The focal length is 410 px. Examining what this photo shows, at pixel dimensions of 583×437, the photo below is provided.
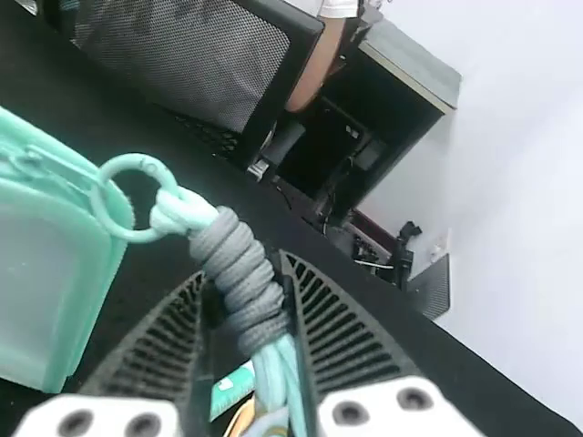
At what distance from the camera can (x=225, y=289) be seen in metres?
0.121

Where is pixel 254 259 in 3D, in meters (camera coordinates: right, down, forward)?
(-0.013, 0.012, 0.122)

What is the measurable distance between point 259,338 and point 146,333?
3.4cm

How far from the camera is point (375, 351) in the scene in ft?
0.310

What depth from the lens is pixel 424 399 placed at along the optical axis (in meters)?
0.080

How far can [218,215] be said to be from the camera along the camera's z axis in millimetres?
124

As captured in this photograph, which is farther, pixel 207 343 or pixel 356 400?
pixel 207 343

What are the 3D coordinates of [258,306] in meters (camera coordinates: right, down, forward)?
(-0.012, 0.026, 0.121)

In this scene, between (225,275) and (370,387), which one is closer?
(370,387)

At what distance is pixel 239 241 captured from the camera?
121 mm

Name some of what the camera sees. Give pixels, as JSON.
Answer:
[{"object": "pull ring", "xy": [127, 200]}, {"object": "grey-wrapped cord", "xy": [228, 241]}]

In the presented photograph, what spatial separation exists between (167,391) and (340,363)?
3.7cm

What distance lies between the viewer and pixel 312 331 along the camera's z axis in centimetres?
10.1

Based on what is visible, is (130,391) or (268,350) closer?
(130,391)

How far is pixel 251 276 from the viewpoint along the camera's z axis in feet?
0.399

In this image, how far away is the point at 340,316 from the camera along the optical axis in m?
0.106
